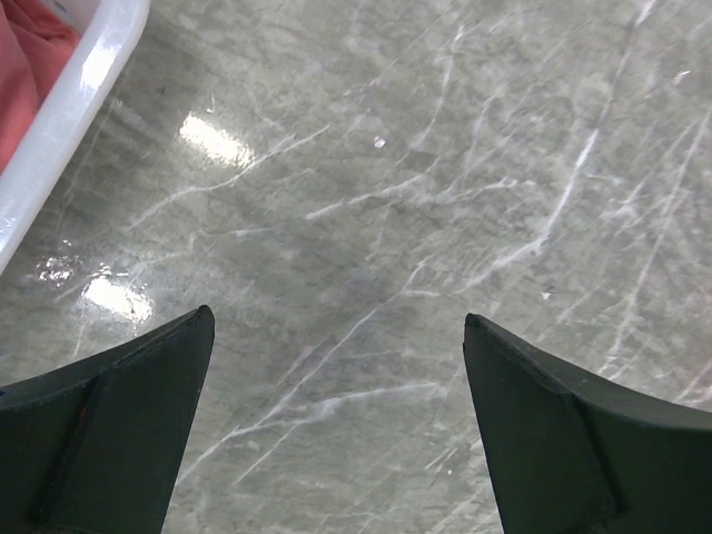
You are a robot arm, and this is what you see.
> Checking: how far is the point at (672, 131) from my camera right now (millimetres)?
343 mm
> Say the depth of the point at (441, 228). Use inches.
11.8 in
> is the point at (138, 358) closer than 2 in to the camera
no
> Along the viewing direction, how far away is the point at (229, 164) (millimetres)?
253 mm
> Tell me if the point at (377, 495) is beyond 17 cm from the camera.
yes
